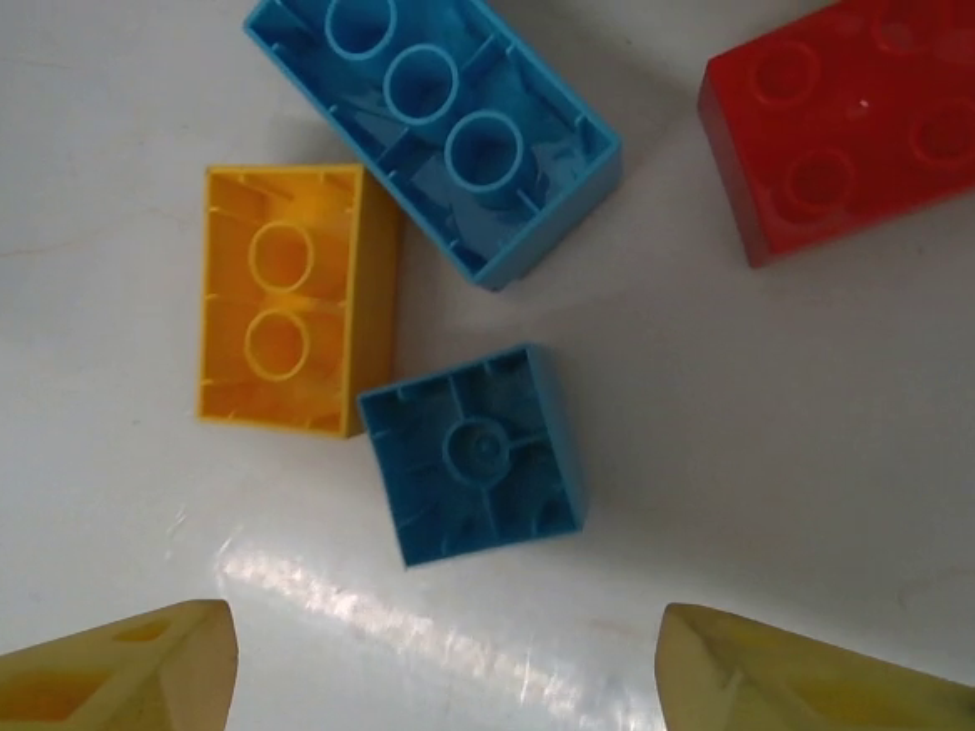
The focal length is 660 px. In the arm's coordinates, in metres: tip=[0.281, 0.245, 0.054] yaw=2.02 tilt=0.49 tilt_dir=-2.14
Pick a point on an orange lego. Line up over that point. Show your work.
Orange lego: at (301, 257)
Spot straight below the gripper: (500, 555)
Error right in the image ≈ -0.035 m
Error up in the image ≈ 0.059 m
Image right, in the arm's axes = (cos(yaw), sin(yaw)) = (cos(2.02), sin(2.02)) = (-0.434, 0.901)
Image up, in the arm's axes = (-sin(yaw), cos(yaw)) = (-0.901, -0.434)
Move = error right * image right + error up * image up = -0.035 * (-0.434, 0.901) + 0.059 * (-0.901, -0.434) = (-0.038, -0.057) m
New position = tip + move = (0.281, 0.245) + (-0.038, -0.057) = (0.243, 0.188) m
Distance to move = sqrt((-0.038)^2 + (-0.057)^2) = 0.069 m
Lined up before moving (within 0.02 m)? 0.069 >= 0.02, so no
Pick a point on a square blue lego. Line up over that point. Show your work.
Square blue lego: at (471, 441)
Spot straight below the gripper: (500, 555)
Error right in the image ≈ -0.003 m
Error up in the image ≈ 0.025 m
Image right, in the arm's axes = (cos(yaw), sin(yaw)) = (cos(2.02), sin(2.02)) = (-0.434, 0.901)
Image up, in the arm's axes = (-sin(yaw), cos(yaw)) = (-0.901, -0.434)
Move = error right * image right + error up * image up = -0.003 * (-0.434, 0.901) + 0.025 * (-0.901, -0.434) = (-0.021, -0.014) m
New position = tip + move = (0.281, 0.245) + (-0.021, -0.014) = (0.260, 0.231) m
Distance to move = sqrt((-0.021)^2 + (-0.014)^2) = 0.025 m
Lined up before moving (within 0.02 m)? 0.025 >= 0.02, so no
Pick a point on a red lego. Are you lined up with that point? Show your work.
Red lego: at (838, 117)
Spot straight below the gripper: (500, 555)
Error right in the image ≈ 0.053 m
Error up in the image ≈ 0.075 m
Image right, in the arm's axes = (cos(yaw), sin(yaw)) = (cos(2.02), sin(2.02)) = (-0.434, 0.901)
Image up, in the arm's axes = (-sin(yaw), cos(yaw)) = (-0.901, -0.434)
Move = error right * image right + error up * image up = 0.053 * (-0.434, 0.901) + 0.075 * (-0.901, -0.434) = (-0.091, 0.015) m
New position = tip + move = (0.281, 0.245) + (-0.091, 0.015) = (0.190, 0.260) m
Distance to move = sqrt((-0.091)^2 + 0.015^2) = 0.092 m
Lined up (within 0.02 m)? 0.092 >= 0.02, so no
